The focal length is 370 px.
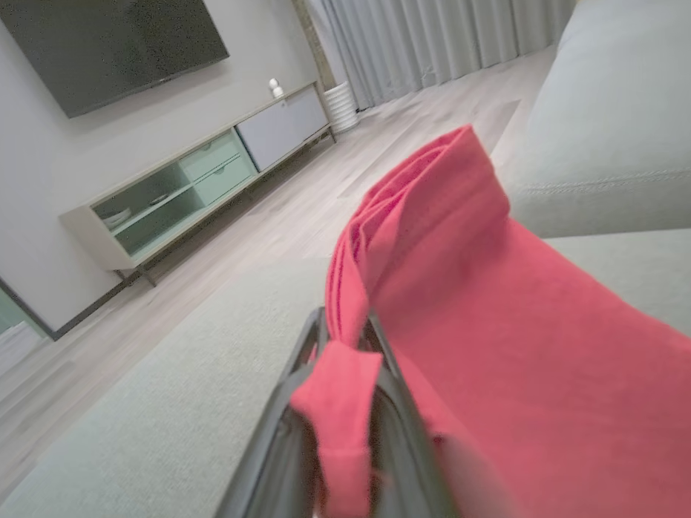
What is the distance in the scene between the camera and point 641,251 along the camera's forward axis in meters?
0.272

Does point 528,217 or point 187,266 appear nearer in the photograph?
point 528,217

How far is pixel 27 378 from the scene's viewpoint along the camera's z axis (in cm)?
160.6

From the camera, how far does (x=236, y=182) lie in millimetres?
2332

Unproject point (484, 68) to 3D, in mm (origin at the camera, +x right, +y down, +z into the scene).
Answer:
(1215, -1666, 3338)

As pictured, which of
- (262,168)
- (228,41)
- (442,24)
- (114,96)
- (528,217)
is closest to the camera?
(528,217)

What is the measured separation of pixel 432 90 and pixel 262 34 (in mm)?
1514

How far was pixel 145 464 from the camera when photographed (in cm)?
27.9

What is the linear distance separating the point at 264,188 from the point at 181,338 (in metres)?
2.459

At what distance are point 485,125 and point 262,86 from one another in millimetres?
1876

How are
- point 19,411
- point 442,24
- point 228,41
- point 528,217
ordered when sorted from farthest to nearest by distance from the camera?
point 442,24
point 228,41
point 19,411
point 528,217

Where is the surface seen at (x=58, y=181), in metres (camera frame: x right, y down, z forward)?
(-1.510, -0.410, 1.889)

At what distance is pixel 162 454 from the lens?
0.914 feet

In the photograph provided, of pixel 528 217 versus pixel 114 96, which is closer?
pixel 528 217

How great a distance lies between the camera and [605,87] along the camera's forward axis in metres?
0.620

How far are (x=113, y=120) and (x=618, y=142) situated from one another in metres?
2.443

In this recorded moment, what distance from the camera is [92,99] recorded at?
6.367 feet

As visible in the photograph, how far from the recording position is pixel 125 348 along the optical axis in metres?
1.426

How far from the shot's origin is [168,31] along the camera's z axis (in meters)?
2.295

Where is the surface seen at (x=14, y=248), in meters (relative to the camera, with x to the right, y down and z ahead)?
(-1.638, -0.053, 1.736)

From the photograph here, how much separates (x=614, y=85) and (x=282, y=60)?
309.3cm

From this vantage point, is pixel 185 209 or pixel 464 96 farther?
pixel 464 96

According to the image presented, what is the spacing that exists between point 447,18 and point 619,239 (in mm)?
3655
